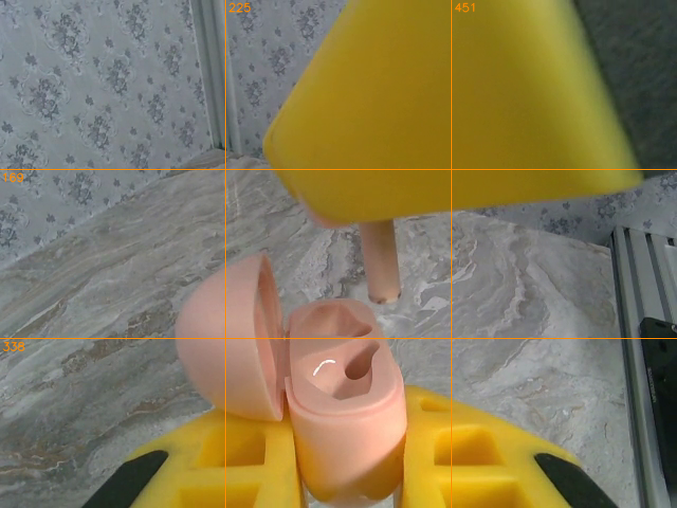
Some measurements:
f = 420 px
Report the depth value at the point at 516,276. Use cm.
53.9
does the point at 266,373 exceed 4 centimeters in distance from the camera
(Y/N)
Y
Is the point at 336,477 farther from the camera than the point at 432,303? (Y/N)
N
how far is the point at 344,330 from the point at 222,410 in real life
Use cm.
3.6
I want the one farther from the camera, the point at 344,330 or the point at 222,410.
point at 344,330
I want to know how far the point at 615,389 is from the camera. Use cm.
40.7
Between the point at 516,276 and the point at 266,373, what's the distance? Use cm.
53.2
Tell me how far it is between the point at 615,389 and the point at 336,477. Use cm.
44.7
